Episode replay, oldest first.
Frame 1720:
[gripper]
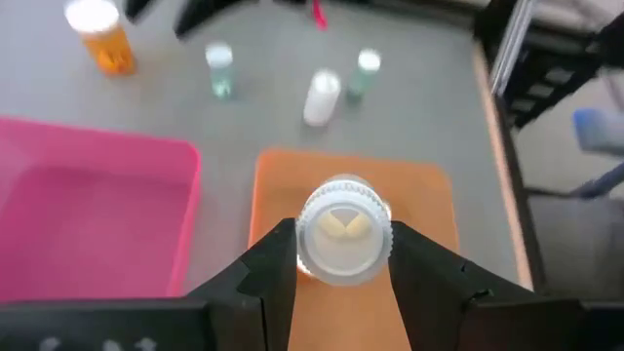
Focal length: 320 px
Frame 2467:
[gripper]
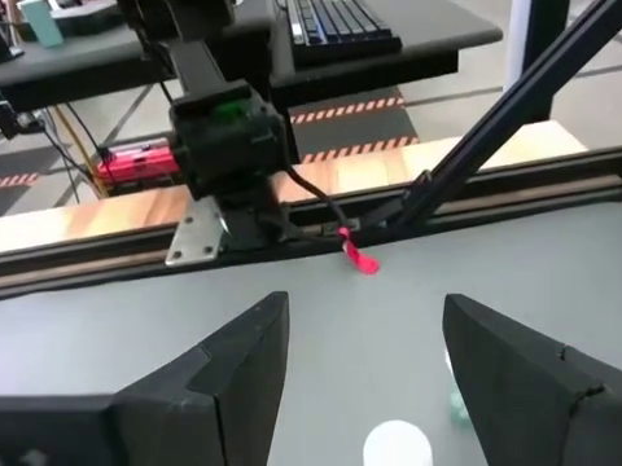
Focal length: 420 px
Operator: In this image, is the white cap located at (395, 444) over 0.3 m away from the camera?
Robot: no
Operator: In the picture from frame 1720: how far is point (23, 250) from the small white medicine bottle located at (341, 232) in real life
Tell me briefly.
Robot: roughly 0.313 m
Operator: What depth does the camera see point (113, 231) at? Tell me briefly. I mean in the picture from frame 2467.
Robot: Roughly 0.493 m.
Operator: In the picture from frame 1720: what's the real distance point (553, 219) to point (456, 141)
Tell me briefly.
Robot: Roughly 0.154 m in a straight line.
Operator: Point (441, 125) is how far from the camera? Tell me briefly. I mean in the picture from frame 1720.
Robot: The camera is 0.418 m from point (441, 125).
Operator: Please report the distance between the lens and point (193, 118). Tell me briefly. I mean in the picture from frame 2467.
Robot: 0.322 m or so.
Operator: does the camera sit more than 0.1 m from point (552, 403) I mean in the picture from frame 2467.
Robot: no
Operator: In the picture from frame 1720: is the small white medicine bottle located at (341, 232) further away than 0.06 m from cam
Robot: yes
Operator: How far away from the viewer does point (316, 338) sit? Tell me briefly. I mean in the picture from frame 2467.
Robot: That's 0.312 m.
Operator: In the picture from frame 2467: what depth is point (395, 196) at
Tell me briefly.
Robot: The depth is 0.414 m.
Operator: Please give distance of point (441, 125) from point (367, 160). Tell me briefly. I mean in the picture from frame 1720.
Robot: The distance is about 0.175 m.
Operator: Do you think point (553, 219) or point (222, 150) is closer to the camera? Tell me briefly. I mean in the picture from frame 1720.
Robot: Point (222, 150), it seems.
